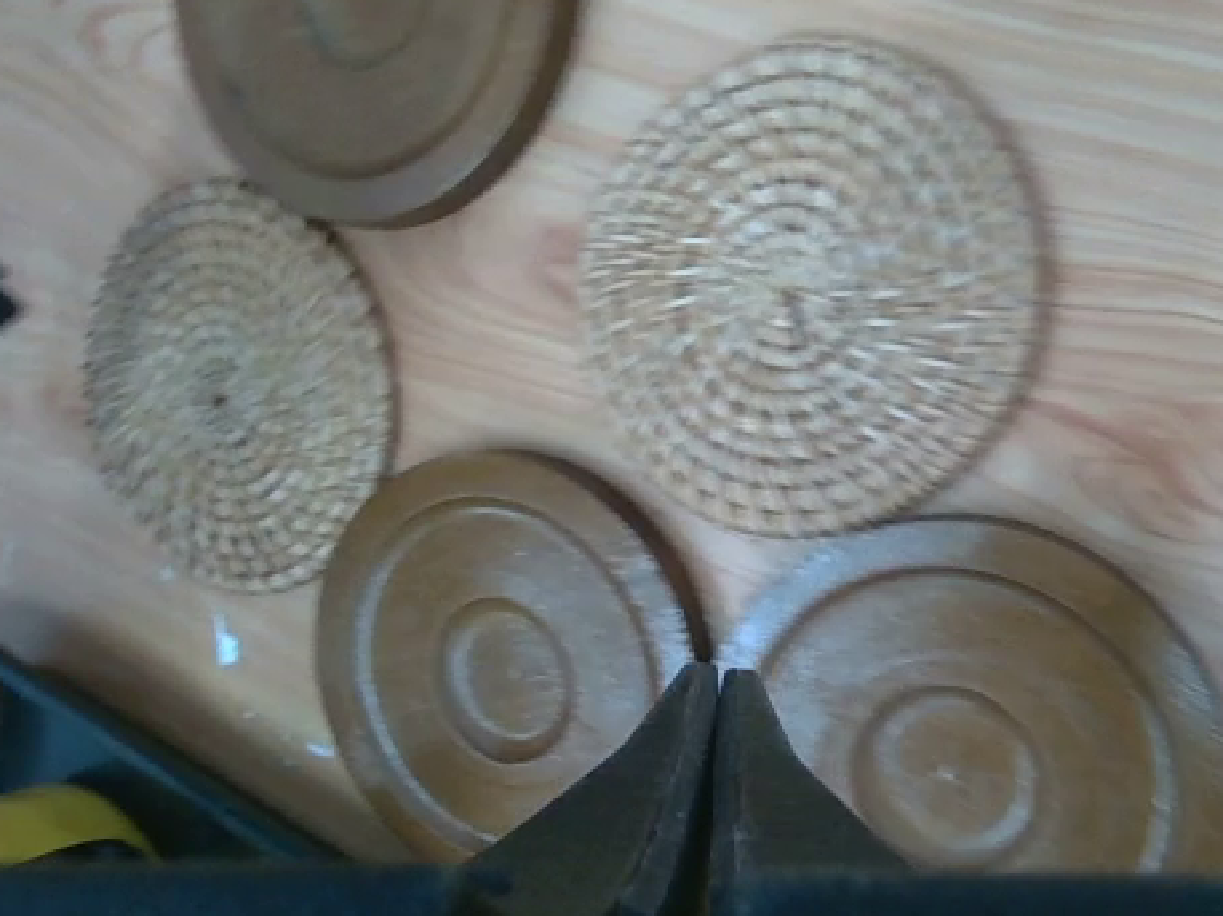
Question: Not the length, the width: how wide is the tan coaster at [810, 263]? (Unit: inches) Tell me briefly.
Answer: The tan coaster at [810, 263] has a width of 3.9 inches.

Question: What's the length of the vector from the brown coaster at [377, 62] to the tan coaster at [810, 263]? (Unit: inches) Tell me briefly.
Answer: From the brown coaster at [377, 62] to the tan coaster at [810, 263] it is 4.5 inches.

Question: What's the z-distance of the tan coaster at [810, 263] from the camera? (Unit: inches) Tell me briefly.
Answer: The tan coaster at [810, 263] appears at a camera distance of 8.2 inches.

